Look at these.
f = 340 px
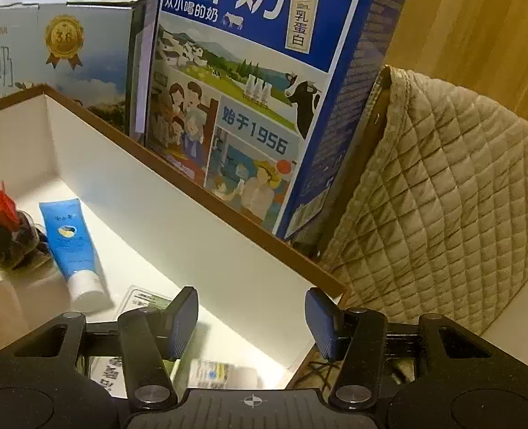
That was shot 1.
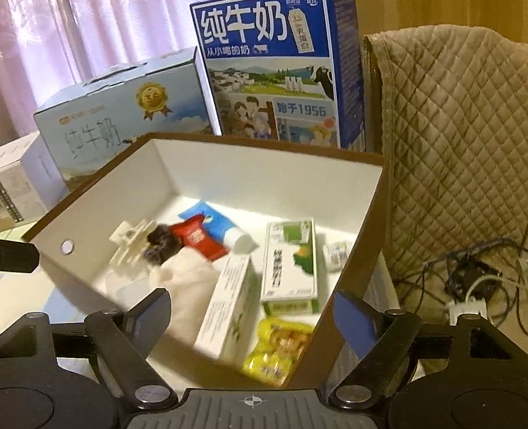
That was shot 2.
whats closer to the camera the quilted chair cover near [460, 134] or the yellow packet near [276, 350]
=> Going with the yellow packet.
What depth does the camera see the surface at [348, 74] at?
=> Roughly 16.6in from the viewpoint.
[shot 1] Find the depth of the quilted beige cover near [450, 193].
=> The quilted beige cover near [450, 193] sits about 15.7in away.
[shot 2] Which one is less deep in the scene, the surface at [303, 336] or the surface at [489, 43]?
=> Going with the surface at [303, 336].
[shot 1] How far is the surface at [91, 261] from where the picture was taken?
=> It's roughly 10.4in from the lens.
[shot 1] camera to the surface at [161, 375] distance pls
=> Roughly 2.5in from the viewpoint.
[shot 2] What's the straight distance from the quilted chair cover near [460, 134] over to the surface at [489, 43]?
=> That's roughly 7.2in.
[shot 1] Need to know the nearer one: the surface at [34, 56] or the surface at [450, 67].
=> That would be the surface at [34, 56].
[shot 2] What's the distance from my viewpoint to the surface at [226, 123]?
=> The camera is 21.9in from the surface at [226, 123].
